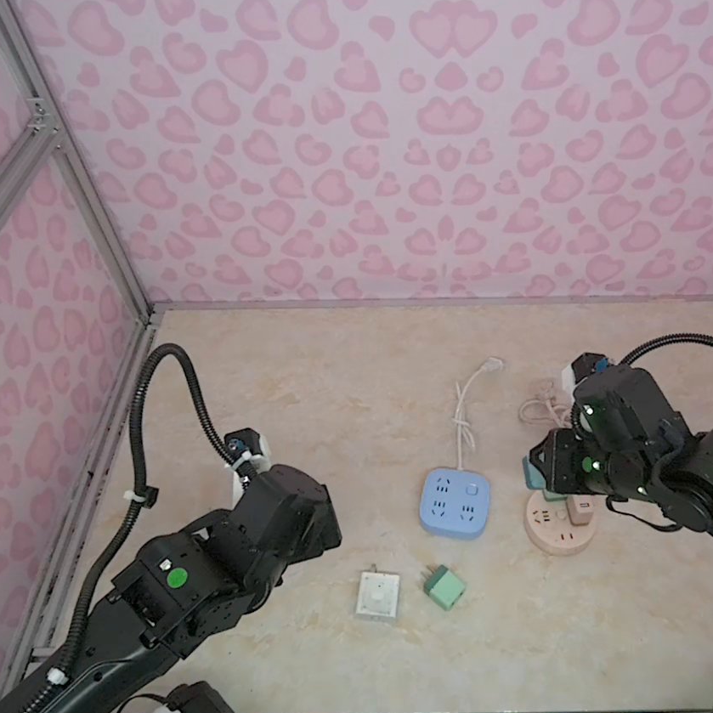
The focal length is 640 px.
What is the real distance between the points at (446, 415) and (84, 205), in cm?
69.5
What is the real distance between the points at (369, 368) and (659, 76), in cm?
65.0
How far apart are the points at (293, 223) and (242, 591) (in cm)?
75.2
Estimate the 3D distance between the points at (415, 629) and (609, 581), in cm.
27.8
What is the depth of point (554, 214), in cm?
112.1
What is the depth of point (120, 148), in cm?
100.9
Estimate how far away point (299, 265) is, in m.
1.201
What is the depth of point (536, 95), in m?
0.961
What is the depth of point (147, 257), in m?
1.179
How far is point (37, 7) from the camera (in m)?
0.851
